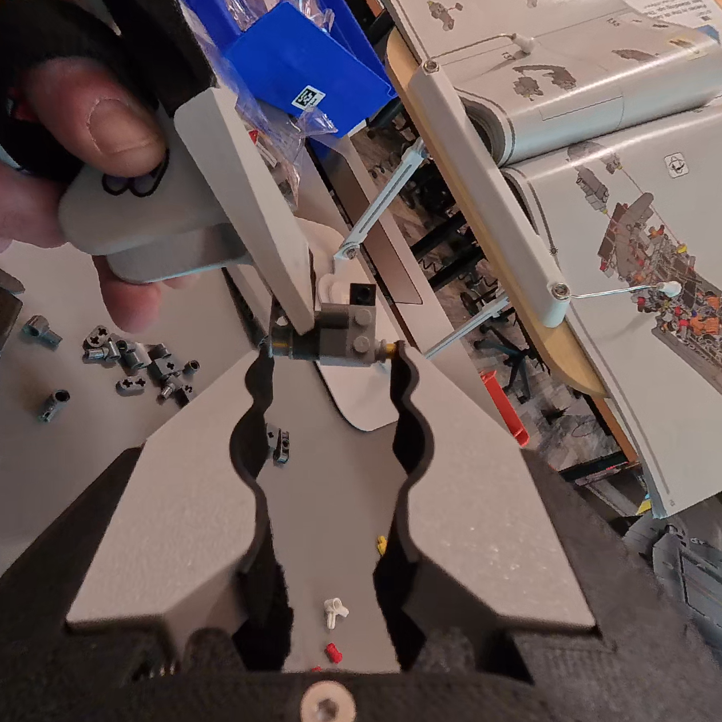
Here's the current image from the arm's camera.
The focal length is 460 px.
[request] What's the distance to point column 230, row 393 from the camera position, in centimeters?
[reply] 10.5
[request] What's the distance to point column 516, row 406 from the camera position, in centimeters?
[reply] 357.3
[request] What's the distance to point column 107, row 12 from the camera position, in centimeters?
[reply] 12.4
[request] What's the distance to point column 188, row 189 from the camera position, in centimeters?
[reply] 12.8
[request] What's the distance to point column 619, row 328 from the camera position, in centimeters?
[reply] 31.9
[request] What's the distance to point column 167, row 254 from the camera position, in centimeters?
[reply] 15.1
